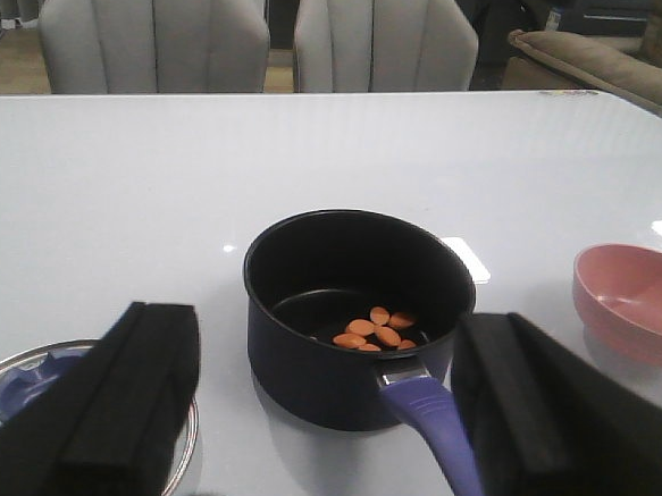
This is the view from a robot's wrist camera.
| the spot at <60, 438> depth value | 7.4 cm |
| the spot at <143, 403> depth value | 8.3 cm |
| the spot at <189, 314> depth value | 10.4 cm |
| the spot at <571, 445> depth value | 8.1 cm |
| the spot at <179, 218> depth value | 60.1 cm |
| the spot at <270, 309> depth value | 48.0 cm |
